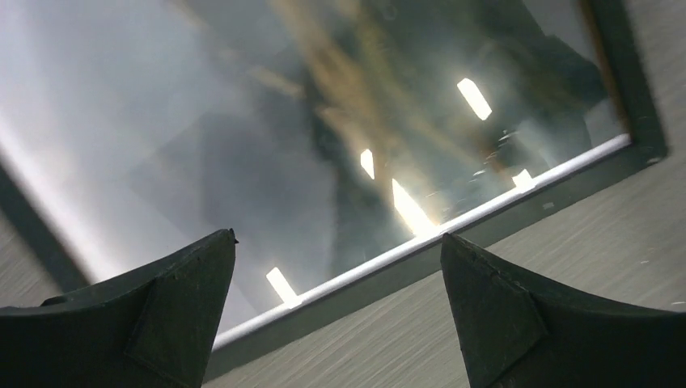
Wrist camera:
Find the distance between pixel [163, 136] and the camera.
(a) 0.43 metres (b) 0.25 metres
b
Tell me the distance from the camera to pixel [576, 141].
(a) 0.26 metres (b) 0.12 metres
a
Tell me how far into the scene pixel [407, 92] sits, measured from the camera.
(a) 0.10 metres (b) 0.16 metres (c) 0.06 metres (d) 0.25 metres
d
What is the distance between the camera and pixel [300, 200]?
(a) 0.26 metres (b) 0.52 metres
a
